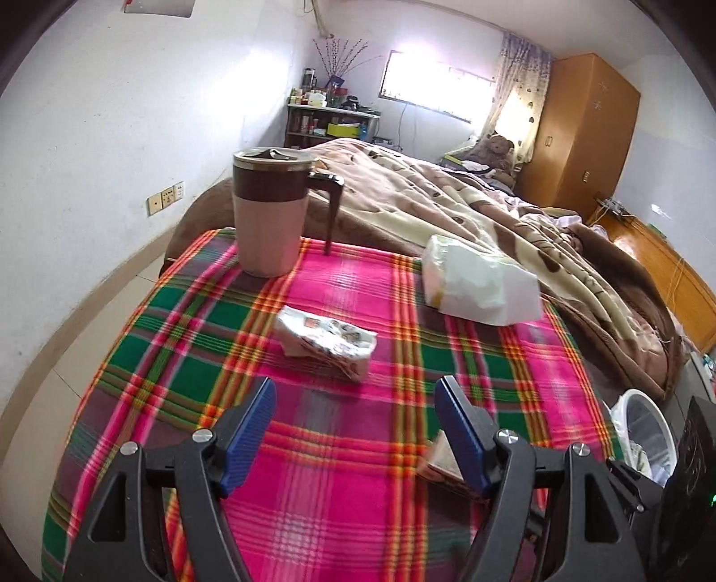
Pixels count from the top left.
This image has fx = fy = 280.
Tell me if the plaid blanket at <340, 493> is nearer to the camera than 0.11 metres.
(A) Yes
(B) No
(B) No
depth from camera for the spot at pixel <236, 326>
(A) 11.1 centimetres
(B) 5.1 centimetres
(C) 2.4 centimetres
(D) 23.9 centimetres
(D) 23.9 centimetres
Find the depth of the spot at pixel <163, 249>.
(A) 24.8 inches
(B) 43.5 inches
(B) 43.5 inches
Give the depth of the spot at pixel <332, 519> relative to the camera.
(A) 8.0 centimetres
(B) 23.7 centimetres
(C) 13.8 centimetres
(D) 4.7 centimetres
(C) 13.8 centimetres
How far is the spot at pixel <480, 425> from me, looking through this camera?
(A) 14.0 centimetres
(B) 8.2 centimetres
(B) 8.2 centimetres
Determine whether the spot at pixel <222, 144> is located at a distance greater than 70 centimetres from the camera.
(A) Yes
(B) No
(A) Yes
